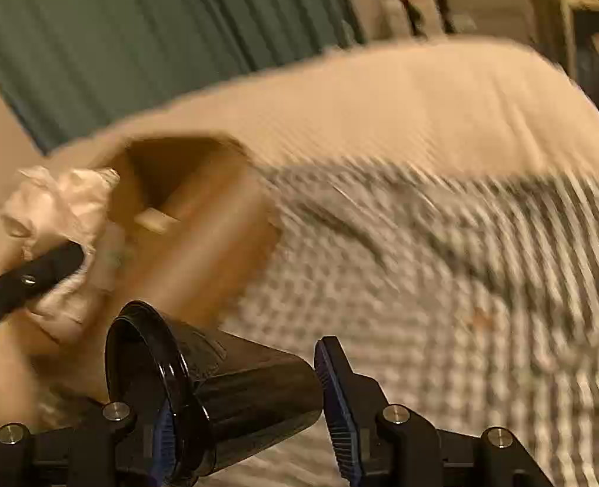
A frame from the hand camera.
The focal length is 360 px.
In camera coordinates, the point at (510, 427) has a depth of twenty-two centimetres.
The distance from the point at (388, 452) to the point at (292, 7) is two hundred fifty-four centimetres.
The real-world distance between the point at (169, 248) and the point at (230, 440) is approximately twenty centimetres.
